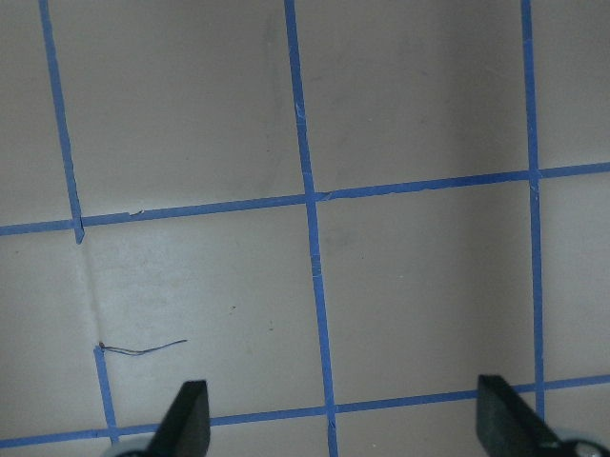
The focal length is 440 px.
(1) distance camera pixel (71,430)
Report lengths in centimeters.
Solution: 50.0 cm
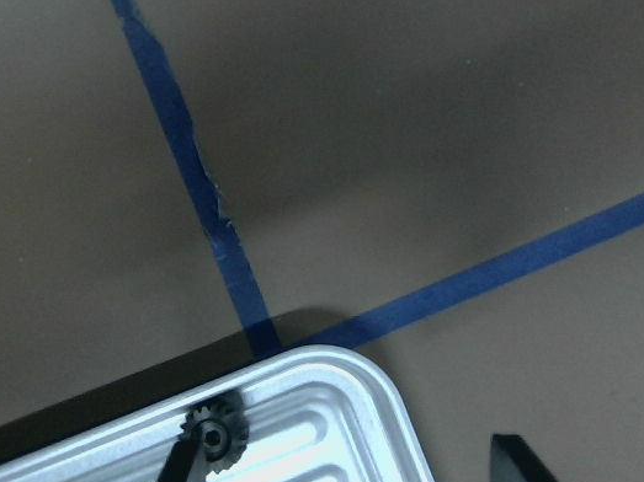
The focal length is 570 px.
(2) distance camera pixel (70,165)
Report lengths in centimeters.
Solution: 18.6 cm
